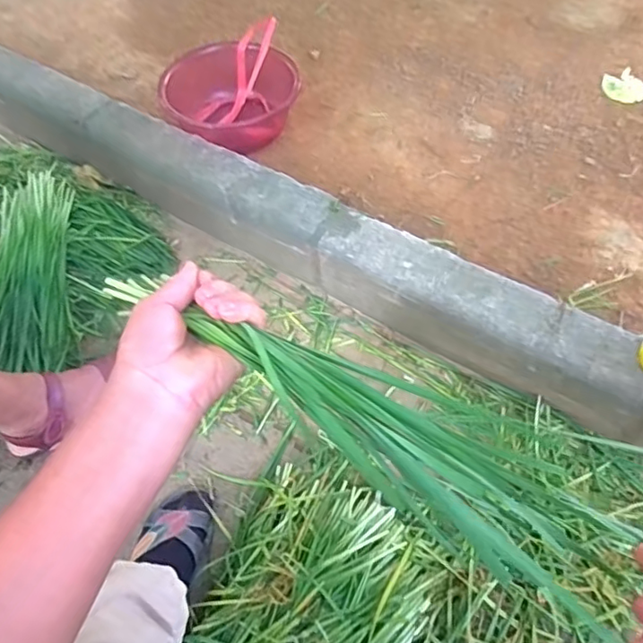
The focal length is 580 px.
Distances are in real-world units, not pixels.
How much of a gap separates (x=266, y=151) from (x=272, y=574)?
721 millimetres

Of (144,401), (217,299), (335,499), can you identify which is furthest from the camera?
(335,499)

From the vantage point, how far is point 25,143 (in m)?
1.17

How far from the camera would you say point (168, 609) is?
508 mm

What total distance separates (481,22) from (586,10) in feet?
0.75

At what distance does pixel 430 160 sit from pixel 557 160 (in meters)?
0.22

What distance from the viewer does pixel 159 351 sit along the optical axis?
0.34 metres

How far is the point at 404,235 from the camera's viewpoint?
86.7 centimetres

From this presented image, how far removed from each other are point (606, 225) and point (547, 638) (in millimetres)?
616

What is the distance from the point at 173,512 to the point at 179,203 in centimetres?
55.4

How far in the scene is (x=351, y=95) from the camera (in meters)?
1.16

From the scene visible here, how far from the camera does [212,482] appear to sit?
82.1cm

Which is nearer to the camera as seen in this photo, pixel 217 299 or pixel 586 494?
pixel 217 299

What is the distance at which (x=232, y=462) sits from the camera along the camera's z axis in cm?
84.3

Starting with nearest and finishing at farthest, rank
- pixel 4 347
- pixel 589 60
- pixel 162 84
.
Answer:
1. pixel 4 347
2. pixel 162 84
3. pixel 589 60

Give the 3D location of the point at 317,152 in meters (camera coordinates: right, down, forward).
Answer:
(-0.008, -0.311, 1.071)

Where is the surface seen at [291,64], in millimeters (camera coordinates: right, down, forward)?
(-58, -484, 1091)

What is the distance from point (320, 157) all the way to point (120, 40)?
1.947ft

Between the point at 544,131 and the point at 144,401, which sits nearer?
the point at 144,401

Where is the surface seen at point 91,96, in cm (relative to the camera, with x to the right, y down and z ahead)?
(-42.1, -41.1, 105.4)

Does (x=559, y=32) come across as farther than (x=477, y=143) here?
Yes

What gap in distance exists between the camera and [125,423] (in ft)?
1.05

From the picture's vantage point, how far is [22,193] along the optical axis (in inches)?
39.74
